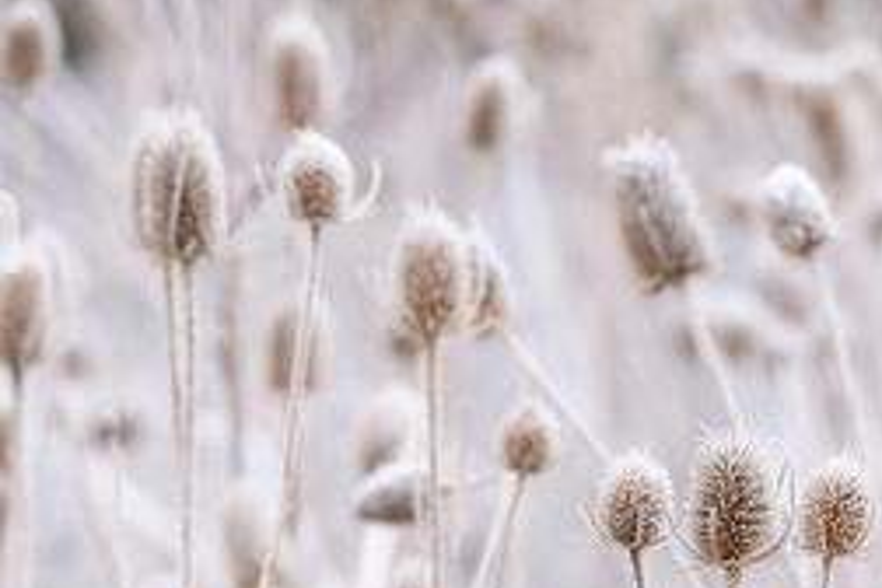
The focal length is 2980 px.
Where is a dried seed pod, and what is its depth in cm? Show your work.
Pixel: (659, 211)
Opposite edges: (635, 138), (680, 281)
Apparent size = √((680 − 635)² + (281 − 138)²) = 150 px
Actual size ≈ 6.7 cm
Distance from the camera = focal length × actual size ÷ apparent size = 2980 × 6.7 ÷ 150 = 133.1 cm
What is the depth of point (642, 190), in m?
1.325
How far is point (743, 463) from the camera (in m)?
1.067
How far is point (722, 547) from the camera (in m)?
1.069
